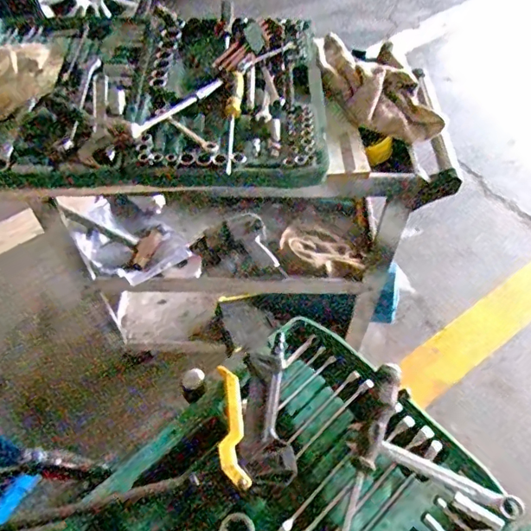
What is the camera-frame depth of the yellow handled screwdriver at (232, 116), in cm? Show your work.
Edges: (240, 71), (225, 172)
True span across the line of sight ≈ 17.3 cm
Span in pixels = sqrt((240 - 225)^2 + (172 - 71)^2) = 102 px
Focal length ≈ 490 px
Depth = focal length * true span / span in pixels = 490 * 17.3 / 102 = 83.1 cm
